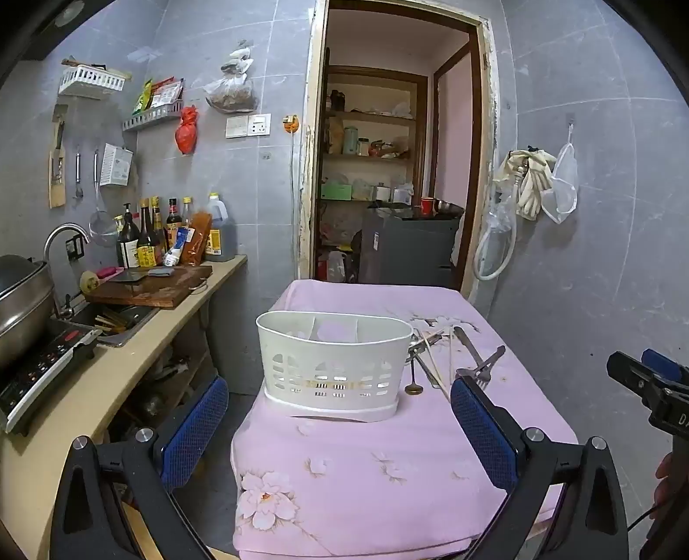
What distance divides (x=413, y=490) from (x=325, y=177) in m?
2.243

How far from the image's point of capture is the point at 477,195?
3.260ft

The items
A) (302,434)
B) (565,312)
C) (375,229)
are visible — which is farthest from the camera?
(375,229)

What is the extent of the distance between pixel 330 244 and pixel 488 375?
1839 millimetres

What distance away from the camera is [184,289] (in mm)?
609

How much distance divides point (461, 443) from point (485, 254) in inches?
36.85

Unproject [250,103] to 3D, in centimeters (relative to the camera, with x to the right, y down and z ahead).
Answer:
(-32.7, -63.9, 76.8)

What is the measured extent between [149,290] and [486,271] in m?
1.234

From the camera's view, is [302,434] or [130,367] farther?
[130,367]

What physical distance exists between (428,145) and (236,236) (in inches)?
67.75

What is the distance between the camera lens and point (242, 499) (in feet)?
0.638

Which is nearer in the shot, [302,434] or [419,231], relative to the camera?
[302,434]

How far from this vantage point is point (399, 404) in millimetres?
354

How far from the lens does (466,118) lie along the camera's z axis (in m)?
1.307

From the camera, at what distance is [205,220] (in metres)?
0.842

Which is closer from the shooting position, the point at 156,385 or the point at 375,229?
the point at 156,385

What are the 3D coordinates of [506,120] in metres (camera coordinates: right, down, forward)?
(0.672, -0.681, 0.821)

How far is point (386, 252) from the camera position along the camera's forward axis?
1401 mm

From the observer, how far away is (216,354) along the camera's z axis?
1147mm

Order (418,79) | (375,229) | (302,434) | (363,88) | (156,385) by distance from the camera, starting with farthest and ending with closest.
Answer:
(363,88)
(418,79)
(375,229)
(156,385)
(302,434)

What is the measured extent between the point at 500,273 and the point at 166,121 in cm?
148.1

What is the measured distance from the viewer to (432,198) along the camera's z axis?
1450 millimetres

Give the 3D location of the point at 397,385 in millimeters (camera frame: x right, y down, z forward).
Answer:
(70, 138, 328)
